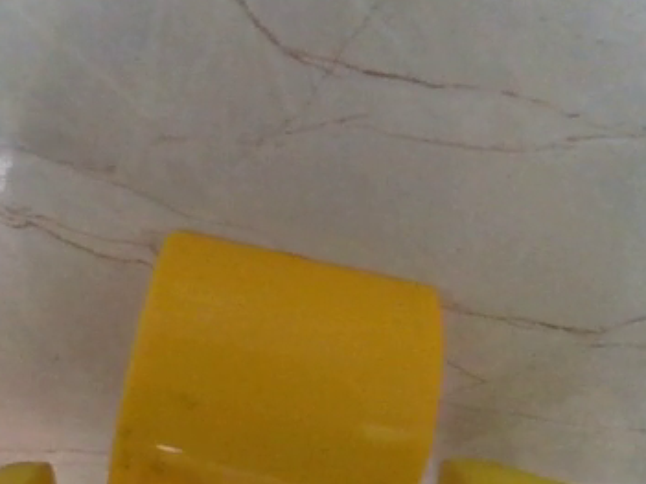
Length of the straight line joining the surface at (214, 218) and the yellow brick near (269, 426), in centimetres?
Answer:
My estimate is 2.3 centimetres.
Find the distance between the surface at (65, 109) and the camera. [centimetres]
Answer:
Depth: 7.2 centimetres.
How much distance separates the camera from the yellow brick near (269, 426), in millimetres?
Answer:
The yellow brick near (269, 426) sits about 72 millimetres away.
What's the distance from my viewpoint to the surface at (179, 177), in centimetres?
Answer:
About 7.6 centimetres.
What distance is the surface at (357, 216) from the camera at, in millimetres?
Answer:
I'd estimate 78 millimetres.
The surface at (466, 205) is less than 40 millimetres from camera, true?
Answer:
no
